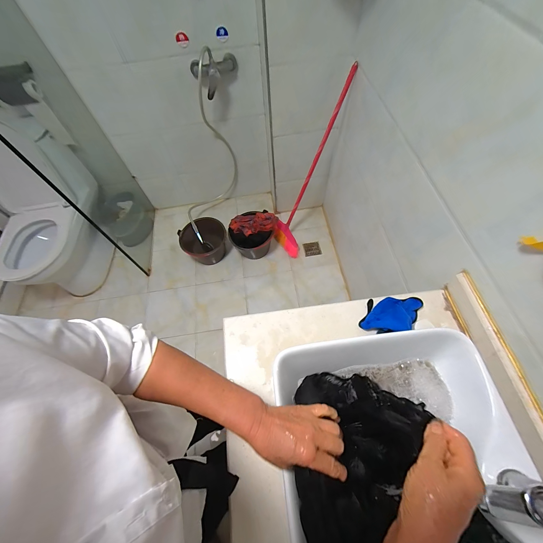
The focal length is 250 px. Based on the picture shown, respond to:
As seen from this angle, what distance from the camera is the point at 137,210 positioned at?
1.670 metres

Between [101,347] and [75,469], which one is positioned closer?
[75,469]

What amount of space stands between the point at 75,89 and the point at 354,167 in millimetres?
1439

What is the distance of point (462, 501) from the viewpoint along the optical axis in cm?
24.7

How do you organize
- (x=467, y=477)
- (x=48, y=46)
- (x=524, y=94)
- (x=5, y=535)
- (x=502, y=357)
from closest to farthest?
(x=5, y=535) → (x=467, y=477) → (x=524, y=94) → (x=502, y=357) → (x=48, y=46)

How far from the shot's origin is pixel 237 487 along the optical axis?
47.1 cm

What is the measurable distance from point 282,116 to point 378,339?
3.731ft

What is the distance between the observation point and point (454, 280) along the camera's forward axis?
0.601 m

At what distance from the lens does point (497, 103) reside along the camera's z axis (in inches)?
18.40

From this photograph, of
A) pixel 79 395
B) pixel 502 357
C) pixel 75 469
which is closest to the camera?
pixel 75 469

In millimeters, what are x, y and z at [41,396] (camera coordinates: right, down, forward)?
(-185, 100, 200)

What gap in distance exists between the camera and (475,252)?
1.811 feet

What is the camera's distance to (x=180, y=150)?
1.537 m

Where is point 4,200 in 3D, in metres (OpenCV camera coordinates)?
(-1.364, -0.365, 1.272)

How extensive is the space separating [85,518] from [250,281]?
1.337m

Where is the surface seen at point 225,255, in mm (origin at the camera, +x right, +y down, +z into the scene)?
(-299, -104, 1606)

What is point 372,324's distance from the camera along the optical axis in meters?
0.582

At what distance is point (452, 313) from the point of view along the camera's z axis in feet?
1.976

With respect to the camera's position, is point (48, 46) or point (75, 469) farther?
point (48, 46)

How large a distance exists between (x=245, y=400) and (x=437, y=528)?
239 millimetres

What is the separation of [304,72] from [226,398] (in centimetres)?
119.9

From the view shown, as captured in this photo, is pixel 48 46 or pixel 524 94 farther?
pixel 48 46

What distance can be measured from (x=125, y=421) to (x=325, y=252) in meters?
1.452
